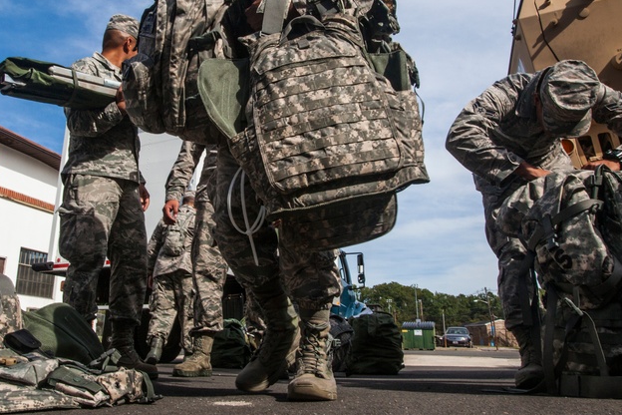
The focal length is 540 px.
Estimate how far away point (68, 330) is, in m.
2.582
